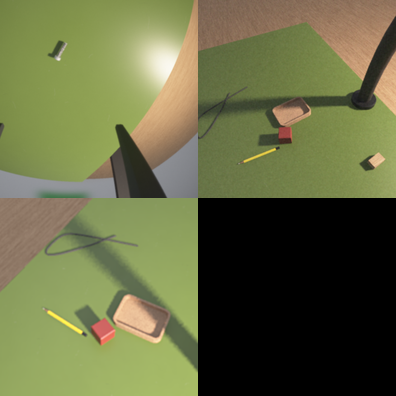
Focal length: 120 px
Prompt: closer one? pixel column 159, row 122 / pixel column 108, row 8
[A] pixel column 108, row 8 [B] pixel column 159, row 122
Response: [A]

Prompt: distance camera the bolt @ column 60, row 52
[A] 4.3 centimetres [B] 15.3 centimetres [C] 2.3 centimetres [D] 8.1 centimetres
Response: [B]

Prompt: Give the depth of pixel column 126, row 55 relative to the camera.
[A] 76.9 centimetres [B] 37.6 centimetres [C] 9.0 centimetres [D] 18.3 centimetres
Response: [D]

